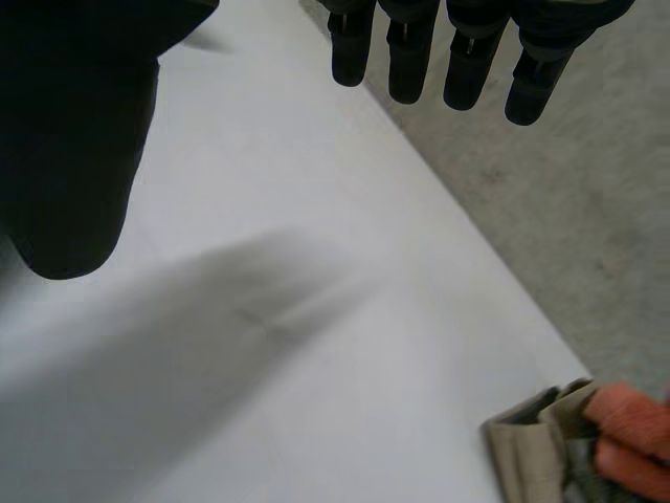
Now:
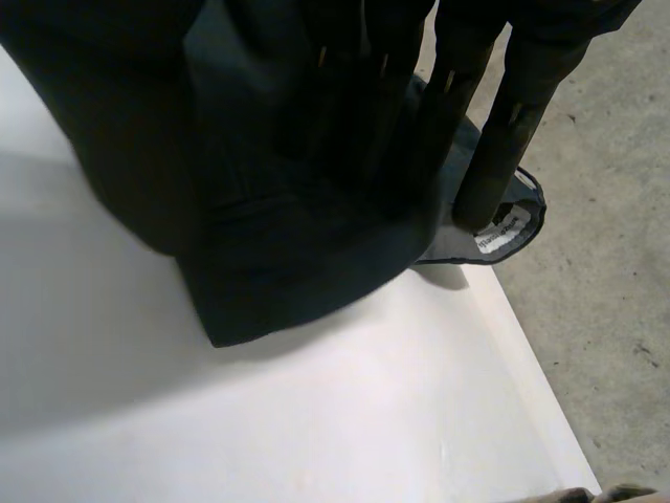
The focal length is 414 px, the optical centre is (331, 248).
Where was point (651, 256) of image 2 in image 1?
[594, 196]
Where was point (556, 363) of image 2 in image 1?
[540, 289]
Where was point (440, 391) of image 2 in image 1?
[450, 363]
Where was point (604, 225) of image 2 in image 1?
[556, 178]
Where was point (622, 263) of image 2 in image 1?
[574, 205]
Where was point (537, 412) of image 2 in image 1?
[526, 338]
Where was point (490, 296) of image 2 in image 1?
[478, 260]
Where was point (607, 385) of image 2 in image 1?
[580, 297]
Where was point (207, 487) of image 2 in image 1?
[357, 458]
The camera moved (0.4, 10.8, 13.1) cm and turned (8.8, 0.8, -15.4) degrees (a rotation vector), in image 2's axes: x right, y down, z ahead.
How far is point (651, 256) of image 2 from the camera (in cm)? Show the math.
Same point in image 1: (594, 196)
Lens distortion: small
Corrected for the turn = (594, 196) rotated by (-8.8, -0.8, 15.4) degrees = (583, 330)
Shift in y = 330 − 256 = 74 px
Pixels from centre = 330 − 248 = 82 px
Depth = (focal length × move down − pixels from centre × move ahead) ÷ shift = (414 × 10.8 − 82 × 13.1) ÷ 74 = (4471.2 − 1074.2) ÷ 74 = 3397 ÷ 74 = 45.9 cm
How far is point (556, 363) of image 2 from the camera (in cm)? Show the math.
Same point in image 1: (540, 289)
Lens distortion: small
Corrected for the turn = (540, 289) rotated by (-8.8, -0.8, 15.4) degrees = (513, 409)
Shift in y = 409 − 363 = 46 px
Pixels from centre = 409 − 248 = 161 px
Depth = (focal length × move down − pixels from centre × move ahead) ÷ shift = (414 × 10.8 − 161 × 13.1) ÷ 46 = (4471.2 − 2109.1) ÷ 46 = 2362.1 ÷ 46 = 51.4 cm
